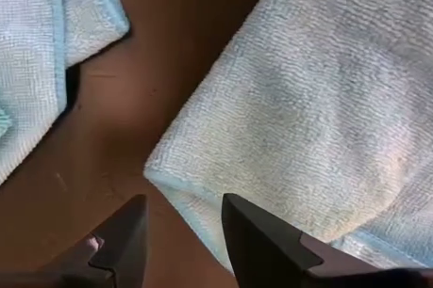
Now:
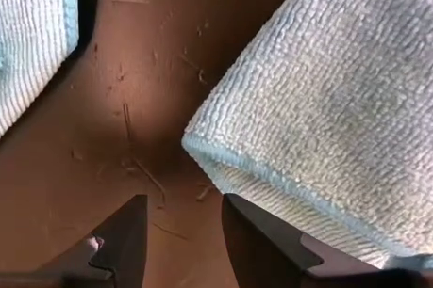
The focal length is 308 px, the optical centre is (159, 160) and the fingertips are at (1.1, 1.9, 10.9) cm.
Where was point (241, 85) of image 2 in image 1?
[180, 133]
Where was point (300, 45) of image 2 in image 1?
[216, 106]
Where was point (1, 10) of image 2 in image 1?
[11, 87]
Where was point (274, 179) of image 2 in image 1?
[209, 197]
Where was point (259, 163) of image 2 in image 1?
[198, 186]
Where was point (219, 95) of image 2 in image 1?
[166, 140]
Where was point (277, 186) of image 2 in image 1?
[212, 202]
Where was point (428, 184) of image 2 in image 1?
[307, 197]
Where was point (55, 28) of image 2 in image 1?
[49, 98]
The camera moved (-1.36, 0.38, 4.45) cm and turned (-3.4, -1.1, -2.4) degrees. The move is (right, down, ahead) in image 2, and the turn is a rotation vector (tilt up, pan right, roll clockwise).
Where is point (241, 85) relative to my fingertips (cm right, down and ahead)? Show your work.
Match in image 1: (180, 133)
Lens distortion: small
Corrected for the turn = (180, 133) rotated by (3.4, 1.1, 2.4) degrees = (188, 115)
Shift in x = 188 - 241 = -53 px
Pixels from centre = 188 - 159 = 29 px
Depth = (focal length × move right - pixels from centre × move ahead) / shift = (308 × (-1.36) - 29 × 4.45) / (-53) = (-418.88 - 129.05) / (-53) = -547.93 / (-53) = 10.3 cm
Right of the camera = (x - centre x) × depth / focal length = (241 - 159) × 10.3 / 308 = 2.7 cm
Down from the camera = (y - centre y) × depth / focal length = (85 - 160) × 10.3 / 308 = -2.5 cm
Offset = (right, down, depth) - fingertips = (2.7, -2.5, 10.3) - (1.1, 1.9, 10.9) = (1.6, -4.4, -0.6) cm
Between the fingers? no
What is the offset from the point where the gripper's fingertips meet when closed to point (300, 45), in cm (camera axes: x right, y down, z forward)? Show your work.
Match in image 1: (216, 106)
Lens distortion: small
Corrected for the turn = (216, 106) rotated by (3.4, 1.1, 2.4) degrees = (226, 89)
Shift in x = 226 - 300 = -74 px
Pixels from centre = 226 - 159 = 67 px
Depth = (focal length × move right - pixels from centre × move ahead) / shift = (308 × (-1.36) - 67 × 4.45) / (-74) = (-418.88 - 298.15) / (-74) = -717.03 / (-74) = 9.7 cm
Right of the camera = (x - centre x) × depth / focal length = (300 - 159) × 9.7 / 308 = 4.4 cm
Down from the camera = (y - centre y) × depth / focal length = (45 - 160) × 9.7 / 308 = -3.6 cm
Offset = (right, down, depth) - fingertips = (4.4, -3.6, 9.7) - (1.1, 1.9, 10.9) = (3.3, -5.5, -1.2) cm
Between the fingers? no
